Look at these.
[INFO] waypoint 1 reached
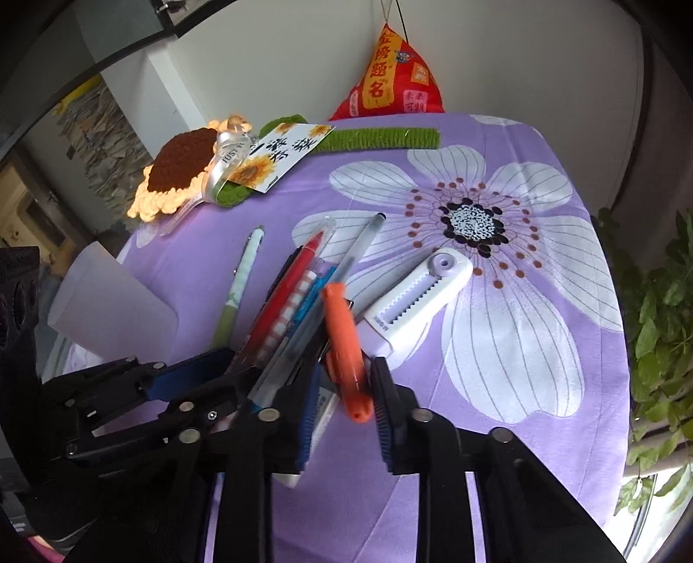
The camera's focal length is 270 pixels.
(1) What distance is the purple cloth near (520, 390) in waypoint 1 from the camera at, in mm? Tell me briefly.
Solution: Close to 105 mm.
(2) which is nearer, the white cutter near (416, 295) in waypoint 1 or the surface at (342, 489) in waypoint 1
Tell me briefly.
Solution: The surface at (342, 489) in waypoint 1 is nearer.
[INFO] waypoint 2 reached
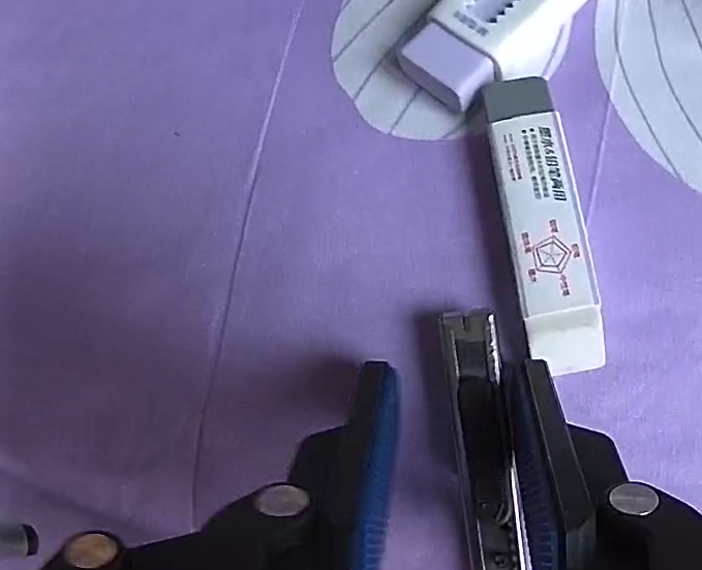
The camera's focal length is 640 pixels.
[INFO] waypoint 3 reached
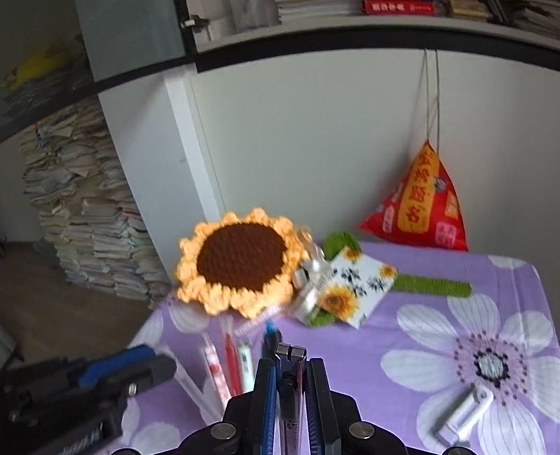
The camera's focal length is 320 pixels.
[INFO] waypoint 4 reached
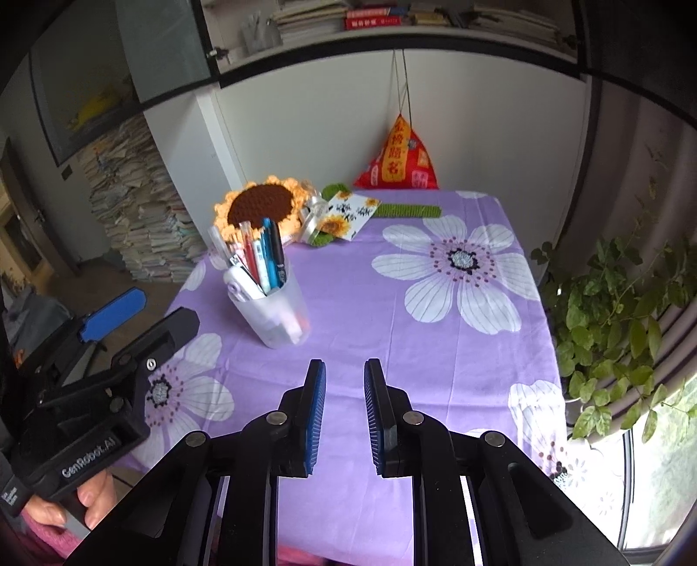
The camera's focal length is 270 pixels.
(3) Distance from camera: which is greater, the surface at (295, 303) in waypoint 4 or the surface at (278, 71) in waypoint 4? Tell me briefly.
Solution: The surface at (278, 71) in waypoint 4, it's more distant.
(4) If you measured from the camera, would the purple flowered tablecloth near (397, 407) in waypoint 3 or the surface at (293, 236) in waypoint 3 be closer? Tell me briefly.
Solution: It's the purple flowered tablecloth near (397, 407) in waypoint 3.
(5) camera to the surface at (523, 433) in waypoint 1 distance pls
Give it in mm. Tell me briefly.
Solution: It's about 93 mm away.
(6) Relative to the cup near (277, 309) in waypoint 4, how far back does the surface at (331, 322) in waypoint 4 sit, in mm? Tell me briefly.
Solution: Around 70 mm deeper.
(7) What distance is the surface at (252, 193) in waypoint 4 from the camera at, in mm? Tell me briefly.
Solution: The camera is 444 mm from the surface at (252, 193) in waypoint 4.
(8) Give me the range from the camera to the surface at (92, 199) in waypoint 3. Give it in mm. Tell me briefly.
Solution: Approximately 1096 mm.
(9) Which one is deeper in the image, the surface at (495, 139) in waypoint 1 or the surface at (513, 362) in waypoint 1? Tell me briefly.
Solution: My answer is the surface at (495, 139) in waypoint 1.
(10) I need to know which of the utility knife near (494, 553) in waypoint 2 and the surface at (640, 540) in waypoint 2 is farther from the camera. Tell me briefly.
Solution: Farther: the utility knife near (494, 553) in waypoint 2
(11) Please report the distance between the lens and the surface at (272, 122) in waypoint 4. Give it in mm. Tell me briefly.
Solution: Estimated at 617 mm.
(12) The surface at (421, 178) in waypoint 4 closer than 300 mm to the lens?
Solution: no
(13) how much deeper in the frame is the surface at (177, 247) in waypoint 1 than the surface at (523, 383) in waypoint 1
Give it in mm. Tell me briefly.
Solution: Just about 147 mm.
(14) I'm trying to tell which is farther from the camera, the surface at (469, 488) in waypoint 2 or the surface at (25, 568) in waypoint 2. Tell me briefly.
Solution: the surface at (25, 568) in waypoint 2
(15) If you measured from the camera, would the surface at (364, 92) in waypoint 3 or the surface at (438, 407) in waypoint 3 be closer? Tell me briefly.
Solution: The surface at (438, 407) in waypoint 3 sits closer.
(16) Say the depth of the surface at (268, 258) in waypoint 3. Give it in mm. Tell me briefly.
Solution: Its depth is about 443 mm.
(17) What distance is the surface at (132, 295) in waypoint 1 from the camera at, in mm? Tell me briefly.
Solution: 143 mm or so.
